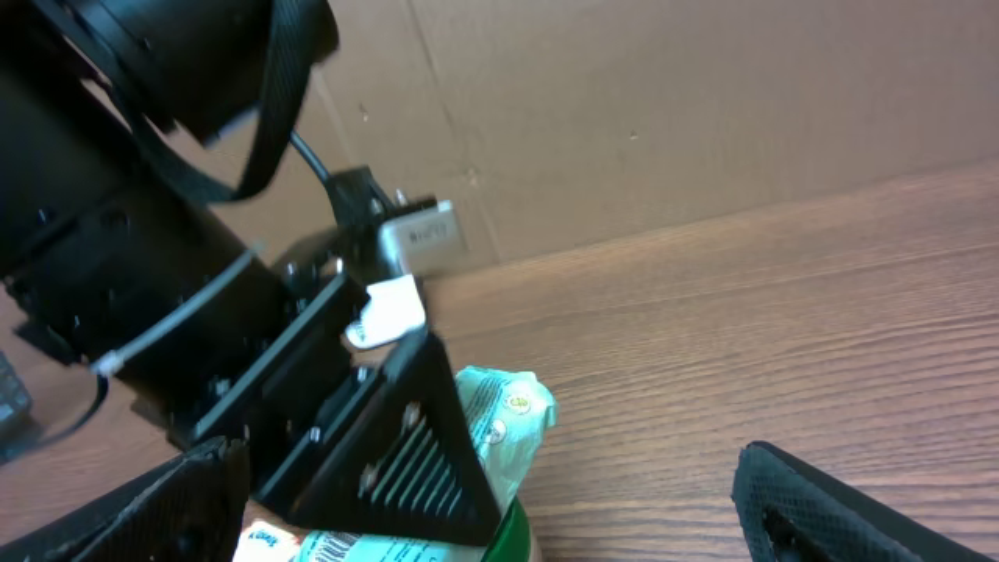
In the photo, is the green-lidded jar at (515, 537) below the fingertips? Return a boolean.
true
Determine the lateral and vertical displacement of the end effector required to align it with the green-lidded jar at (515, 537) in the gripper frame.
right 8 millimeters, down 113 millimeters
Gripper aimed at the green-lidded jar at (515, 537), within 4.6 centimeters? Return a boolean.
false
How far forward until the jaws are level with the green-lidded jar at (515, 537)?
about 74 millimeters
